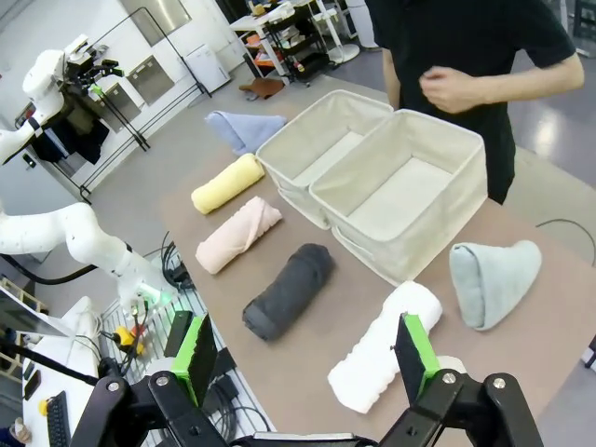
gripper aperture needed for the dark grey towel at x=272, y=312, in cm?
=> 7.7
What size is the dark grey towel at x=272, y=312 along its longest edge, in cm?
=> 21.1
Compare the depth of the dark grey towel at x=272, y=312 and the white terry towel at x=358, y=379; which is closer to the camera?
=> white terry towel
